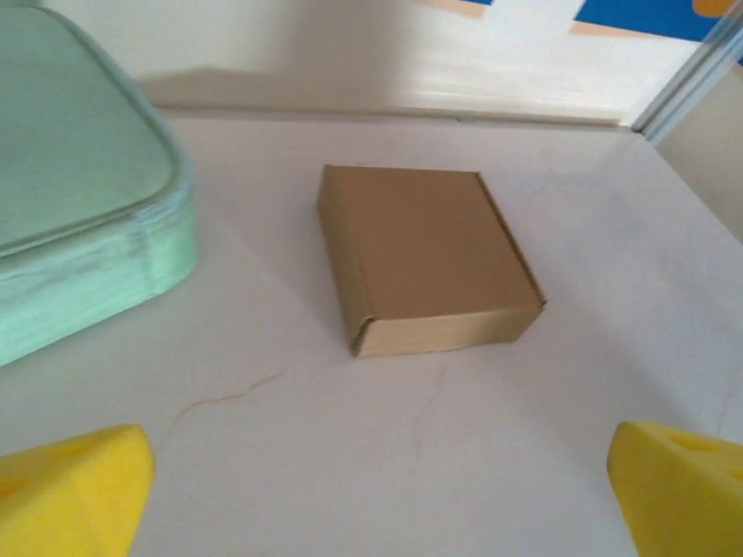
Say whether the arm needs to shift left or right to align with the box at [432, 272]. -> For the box at [432, 272], it's right.
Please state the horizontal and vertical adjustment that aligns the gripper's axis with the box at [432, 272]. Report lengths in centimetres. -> Move 4.2 centimetres to the right and 7.5 centimetres down.
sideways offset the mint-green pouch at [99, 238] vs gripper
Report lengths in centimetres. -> Roughly 15.4 centimetres to the left.
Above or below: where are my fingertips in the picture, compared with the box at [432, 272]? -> In the picture, the fingertips are below the box at [432, 272].
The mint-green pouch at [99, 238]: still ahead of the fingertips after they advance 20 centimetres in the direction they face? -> nope
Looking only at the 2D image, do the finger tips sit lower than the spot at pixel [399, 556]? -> Nope.
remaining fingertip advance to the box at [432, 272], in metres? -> The box at [432, 272] is 0.247 metres ahead.
